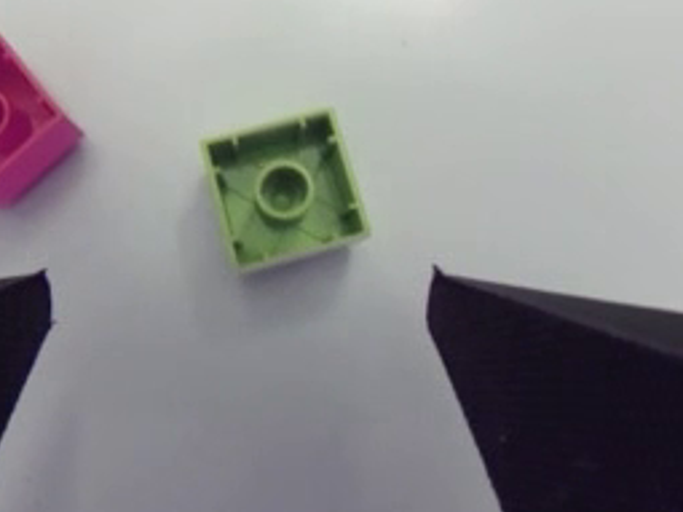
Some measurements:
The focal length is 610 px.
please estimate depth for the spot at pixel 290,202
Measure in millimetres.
~142 millimetres

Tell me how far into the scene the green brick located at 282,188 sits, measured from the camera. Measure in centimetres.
~14.1 centimetres

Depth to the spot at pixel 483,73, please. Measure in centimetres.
~16.6 centimetres

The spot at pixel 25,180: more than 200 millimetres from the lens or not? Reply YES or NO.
NO

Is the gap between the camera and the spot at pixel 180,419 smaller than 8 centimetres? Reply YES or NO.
NO

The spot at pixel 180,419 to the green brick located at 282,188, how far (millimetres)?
~65 millimetres

